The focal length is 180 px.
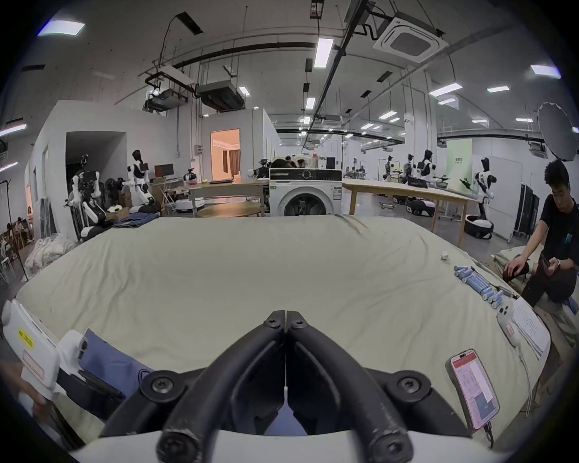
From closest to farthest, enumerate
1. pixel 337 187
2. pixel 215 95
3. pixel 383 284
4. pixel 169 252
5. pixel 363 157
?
pixel 383 284 → pixel 169 252 → pixel 337 187 → pixel 215 95 → pixel 363 157

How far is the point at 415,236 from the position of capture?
70.9cm

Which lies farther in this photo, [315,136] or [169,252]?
[315,136]

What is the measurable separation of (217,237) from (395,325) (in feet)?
2.233

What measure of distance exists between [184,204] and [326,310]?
3.984m

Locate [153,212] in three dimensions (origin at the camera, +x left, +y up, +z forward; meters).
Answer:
(2.782, 0.395, 2.948)

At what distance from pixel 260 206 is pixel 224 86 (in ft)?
14.589

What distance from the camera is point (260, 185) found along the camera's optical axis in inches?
61.63

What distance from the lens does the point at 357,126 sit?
700.8 cm

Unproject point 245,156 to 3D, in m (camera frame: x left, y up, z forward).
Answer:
(1.550, 2.662, 5.832)

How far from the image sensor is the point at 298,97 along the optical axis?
7.017 m

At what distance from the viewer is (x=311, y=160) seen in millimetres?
1730

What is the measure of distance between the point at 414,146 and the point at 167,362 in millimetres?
7159

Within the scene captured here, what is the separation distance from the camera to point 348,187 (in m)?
1.368

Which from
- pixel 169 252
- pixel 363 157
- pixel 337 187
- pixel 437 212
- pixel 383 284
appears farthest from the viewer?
pixel 363 157

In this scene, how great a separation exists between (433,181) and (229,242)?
442.2 cm

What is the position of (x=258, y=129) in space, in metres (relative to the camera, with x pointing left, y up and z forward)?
(1.053, 3.580, 5.521)

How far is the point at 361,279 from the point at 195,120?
6976 millimetres

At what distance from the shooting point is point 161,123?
409.2 centimetres

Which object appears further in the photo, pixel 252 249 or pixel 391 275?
pixel 252 249

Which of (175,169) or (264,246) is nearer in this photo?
(264,246)

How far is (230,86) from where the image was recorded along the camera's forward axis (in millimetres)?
3813

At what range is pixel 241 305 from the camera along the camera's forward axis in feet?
1.121
